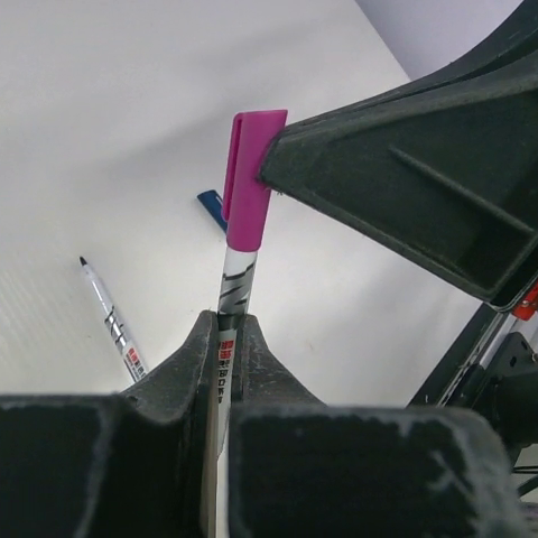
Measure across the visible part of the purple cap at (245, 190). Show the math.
Actual span ≈ 3.9 cm
Edge pixels: (234, 247), (261, 111)
Span in the image = √((261 − 234)² + (247 − 111)²) = 139 px
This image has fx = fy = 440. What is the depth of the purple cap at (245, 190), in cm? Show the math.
Depth = focal length × actual span ÷ span in the image = 440 × 3.9 ÷ 139 = 12.3 cm
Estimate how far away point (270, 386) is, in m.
0.09
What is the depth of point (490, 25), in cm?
53.0
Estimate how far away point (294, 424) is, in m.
0.03
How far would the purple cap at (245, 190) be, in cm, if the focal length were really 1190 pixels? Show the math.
Depth = focal length × actual span ÷ span in the image = 1190 × 3.9 ÷ 139 = 33.4 cm
